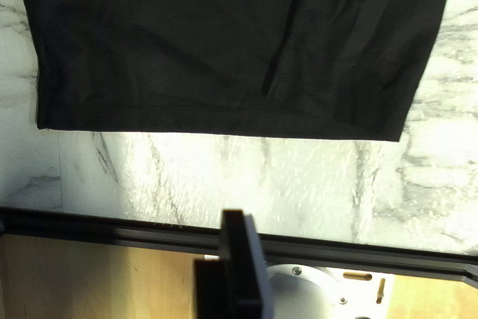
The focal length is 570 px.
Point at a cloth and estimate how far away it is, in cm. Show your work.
Location: (246, 35)
Endpoints: (33, 38), (434, 38)
Apparent size = 434 − 33 = 401 px
True size ≈ 34.6 cm
Distance from the camera = focal length × true size ÷ apparent size = 570 × 34.6 ÷ 401 = 49.2 cm
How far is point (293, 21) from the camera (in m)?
0.479
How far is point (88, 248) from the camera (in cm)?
62.5
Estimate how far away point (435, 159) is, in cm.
50.5
